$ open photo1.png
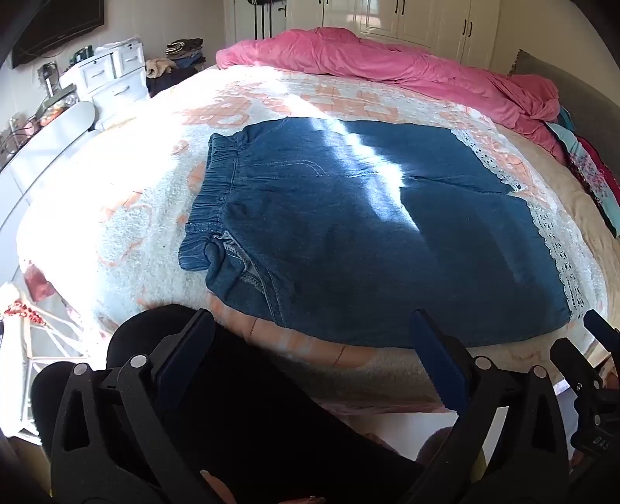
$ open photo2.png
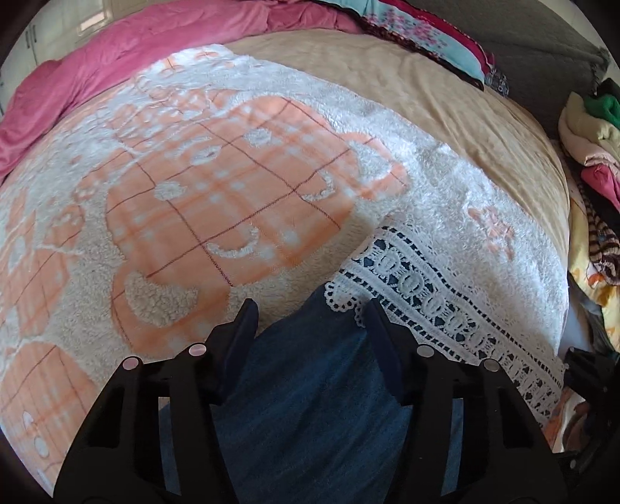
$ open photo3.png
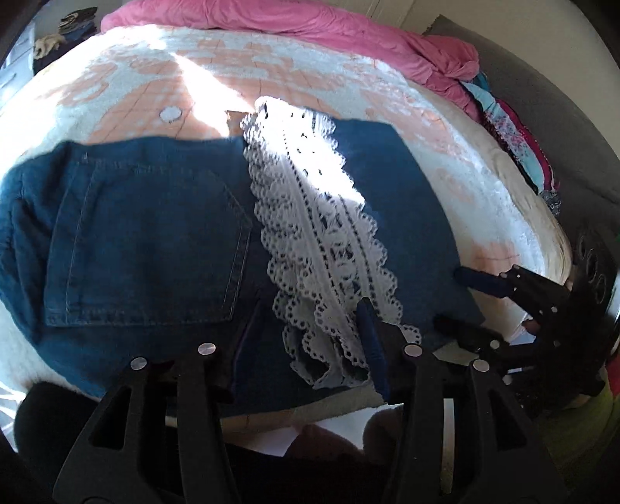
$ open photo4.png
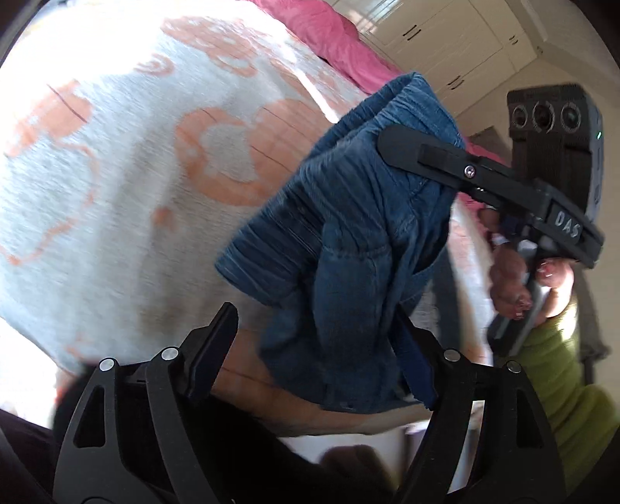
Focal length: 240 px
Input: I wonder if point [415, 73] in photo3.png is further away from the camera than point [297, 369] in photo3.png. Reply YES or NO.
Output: YES
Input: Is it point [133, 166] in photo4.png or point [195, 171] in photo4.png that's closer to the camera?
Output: point [133, 166] in photo4.png
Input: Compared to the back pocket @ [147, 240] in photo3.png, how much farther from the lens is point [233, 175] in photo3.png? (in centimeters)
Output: 4.2
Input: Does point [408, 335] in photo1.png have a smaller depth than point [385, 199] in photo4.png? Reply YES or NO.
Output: NO
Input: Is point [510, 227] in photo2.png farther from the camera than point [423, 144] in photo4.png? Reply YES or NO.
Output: YES
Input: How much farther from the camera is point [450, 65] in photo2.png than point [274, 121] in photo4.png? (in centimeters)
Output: 20.8
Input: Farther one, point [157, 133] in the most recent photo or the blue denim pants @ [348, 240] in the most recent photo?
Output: point [157, 133] in the most recent photo
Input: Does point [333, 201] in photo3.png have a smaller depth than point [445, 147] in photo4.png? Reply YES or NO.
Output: NO
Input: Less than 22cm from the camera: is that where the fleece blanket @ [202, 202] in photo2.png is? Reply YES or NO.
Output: YES
